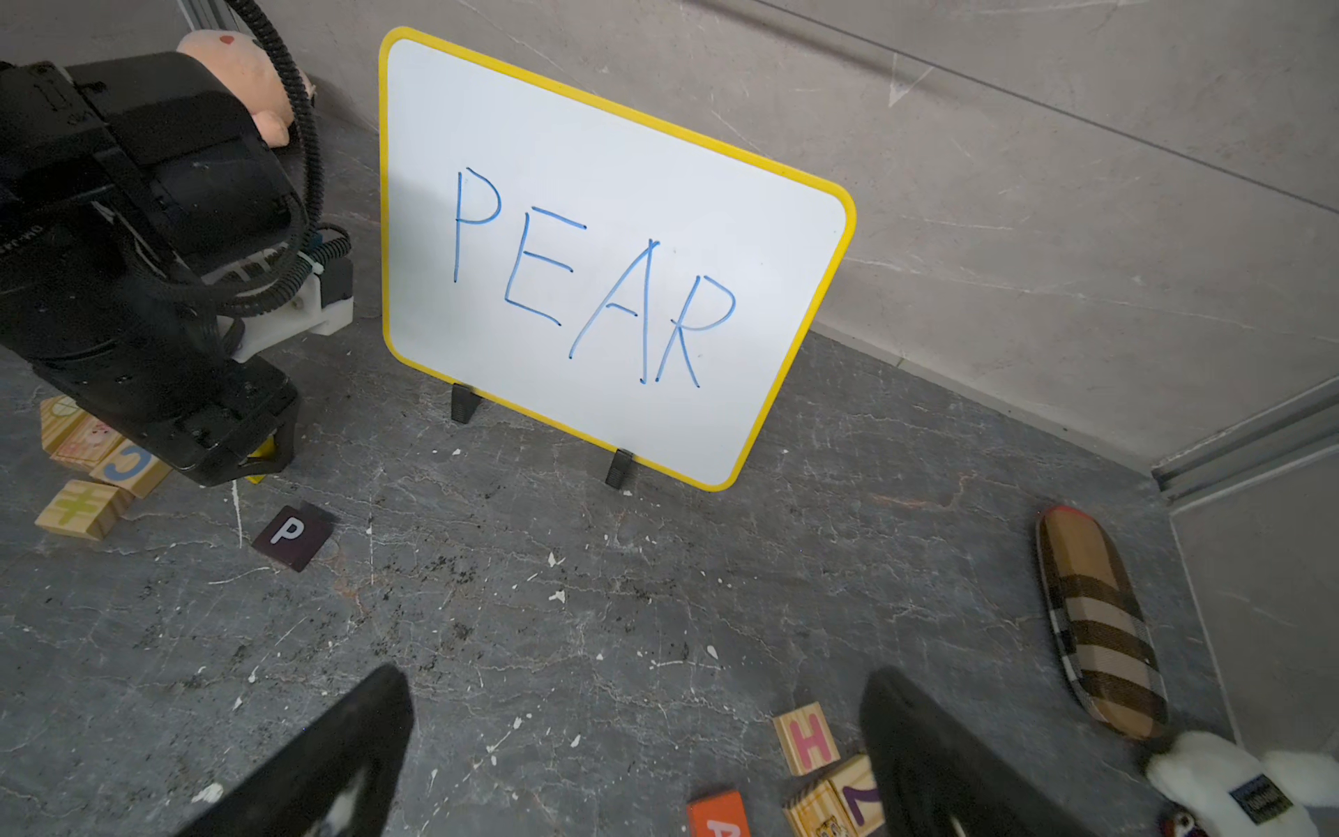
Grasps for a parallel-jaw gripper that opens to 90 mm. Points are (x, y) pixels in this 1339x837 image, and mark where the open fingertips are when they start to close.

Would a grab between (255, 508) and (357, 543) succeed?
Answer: Yes

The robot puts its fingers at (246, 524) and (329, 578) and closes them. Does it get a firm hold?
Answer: Yes

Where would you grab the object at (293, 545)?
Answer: [[254, 581], [338, 505]]

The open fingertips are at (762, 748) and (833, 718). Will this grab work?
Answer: Yes

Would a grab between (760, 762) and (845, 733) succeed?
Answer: Yes

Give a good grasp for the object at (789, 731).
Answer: [[764, 754], [834, 723]]

